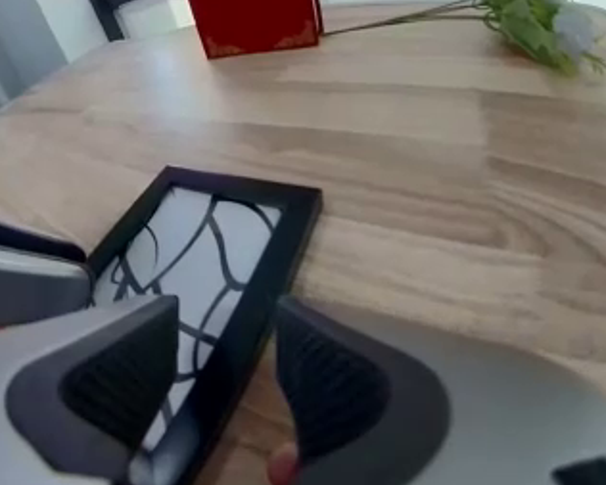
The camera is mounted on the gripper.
The camera sees the point at (261, 351) at a depth of 13 cm.
distance from the point at (277, 254) to the point at (305, 158) is roughly 8 cm
The depth of the point at (277, 254) is 14 cm.
